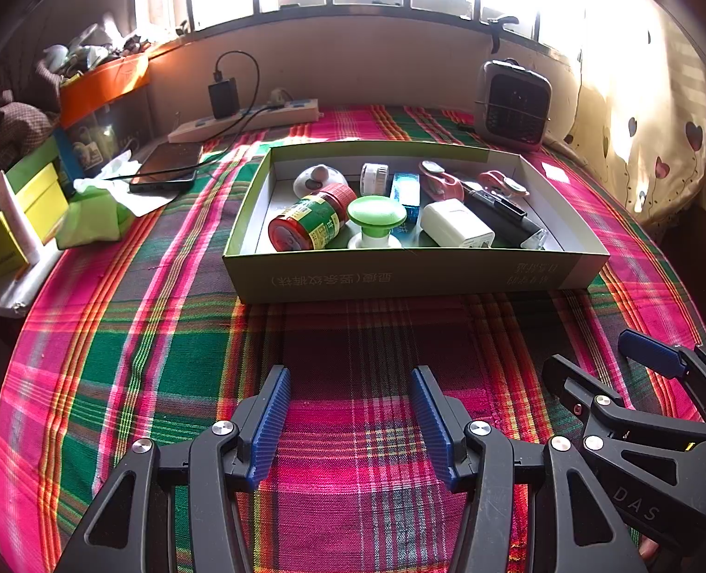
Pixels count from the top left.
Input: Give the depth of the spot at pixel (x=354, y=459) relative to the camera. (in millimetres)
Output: The spot at pixel (x=354, y=459) sits about 100 millimetres away.
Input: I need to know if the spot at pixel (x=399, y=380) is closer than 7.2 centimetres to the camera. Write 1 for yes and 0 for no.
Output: 0
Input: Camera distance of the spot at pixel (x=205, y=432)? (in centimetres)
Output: The camera is 6.9 centimetres from the spot at pixel (x=205, y=432).
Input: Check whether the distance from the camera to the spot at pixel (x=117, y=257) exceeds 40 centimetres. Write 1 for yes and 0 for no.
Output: 0
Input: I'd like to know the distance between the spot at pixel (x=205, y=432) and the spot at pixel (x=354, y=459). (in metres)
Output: My estimate is 0.061 metres.
